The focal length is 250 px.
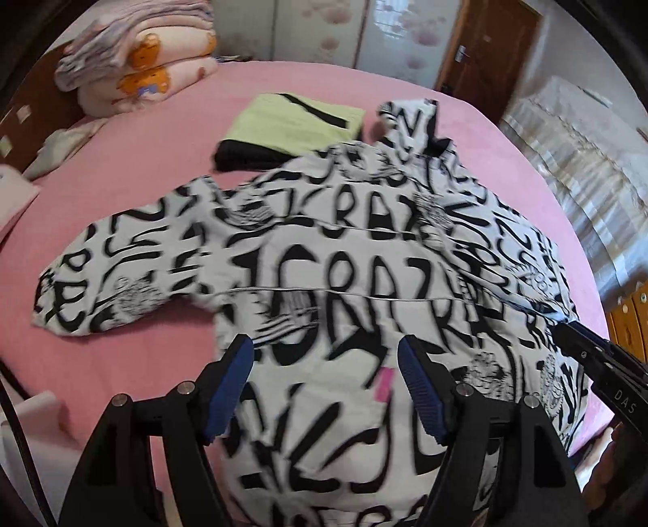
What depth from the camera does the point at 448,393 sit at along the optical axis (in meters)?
0.07

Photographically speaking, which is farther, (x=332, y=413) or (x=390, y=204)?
(x=390, y=204)

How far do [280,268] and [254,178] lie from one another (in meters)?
0.19

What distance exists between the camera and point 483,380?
0.21 meters

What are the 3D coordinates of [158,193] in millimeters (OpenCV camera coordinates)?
(-276, -138, 341)

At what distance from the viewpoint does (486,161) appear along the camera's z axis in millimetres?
562

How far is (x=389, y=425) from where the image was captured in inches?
7.88

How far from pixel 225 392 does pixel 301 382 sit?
5.88 inches

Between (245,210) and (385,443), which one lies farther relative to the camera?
(245,210)

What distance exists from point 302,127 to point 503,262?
0.45 meters

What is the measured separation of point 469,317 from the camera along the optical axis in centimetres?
27.7

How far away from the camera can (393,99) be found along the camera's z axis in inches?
29.75

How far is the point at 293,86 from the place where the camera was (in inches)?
28.40

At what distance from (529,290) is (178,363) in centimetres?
50.4

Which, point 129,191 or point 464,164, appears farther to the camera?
point 464,164

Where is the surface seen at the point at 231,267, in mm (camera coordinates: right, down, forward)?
(-96, -8, 253)

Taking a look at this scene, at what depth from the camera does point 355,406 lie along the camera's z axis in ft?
0.68

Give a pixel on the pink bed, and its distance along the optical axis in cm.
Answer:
(142,183), 35.5 cm
